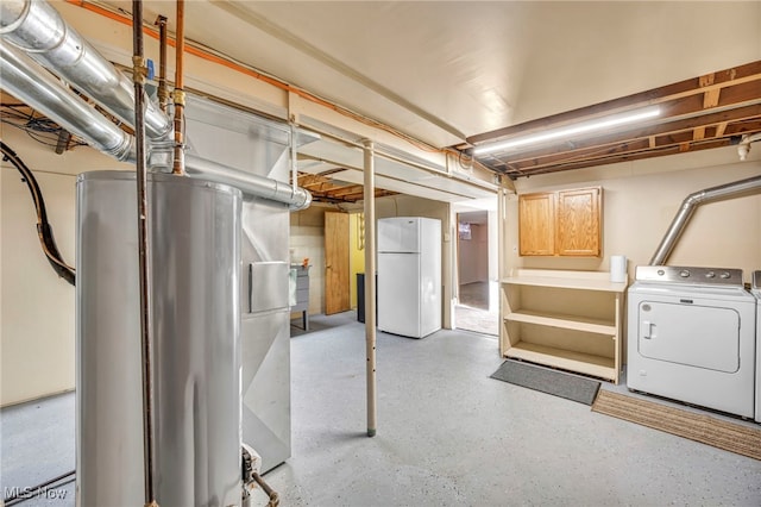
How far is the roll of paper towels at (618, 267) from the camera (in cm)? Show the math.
Edge pixels: (618, 255), (618, 283)
Real size ≈ 32.0 cm
Apparent size = 283 - 255 = 28 px
Focal length ≈ 300 px
Distance = focal length · real size / apparent size = 300 · 32.0 / 28 = 342.9 cm
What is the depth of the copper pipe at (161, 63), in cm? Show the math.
Edge pixels: (161, 15), (161, 110)
Real size ≈ 37.2 cm
Apparent size = 110 - 15 = 95 px
Distance = focal length · real size / apparent size = 300 · 37.2 / 95 = 117.5 cm
